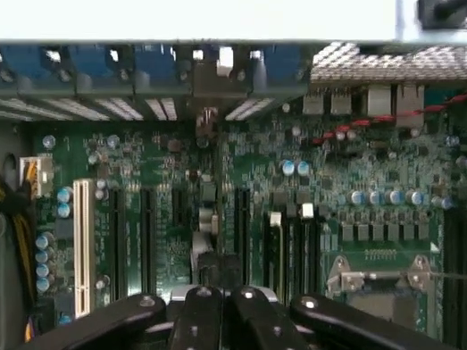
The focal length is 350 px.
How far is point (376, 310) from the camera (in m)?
0.235
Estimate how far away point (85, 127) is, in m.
0.229
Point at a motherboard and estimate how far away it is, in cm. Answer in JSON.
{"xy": [337, 216], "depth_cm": 23.5}
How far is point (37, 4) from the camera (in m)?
0.080
